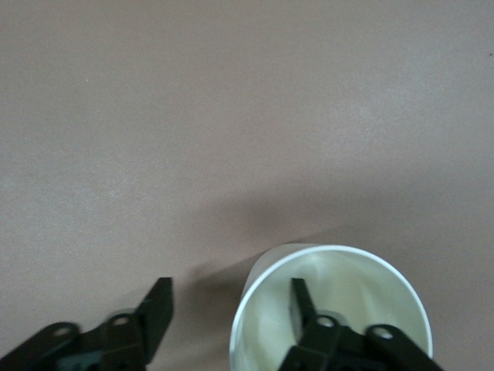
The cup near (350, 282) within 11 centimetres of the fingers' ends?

Yes.

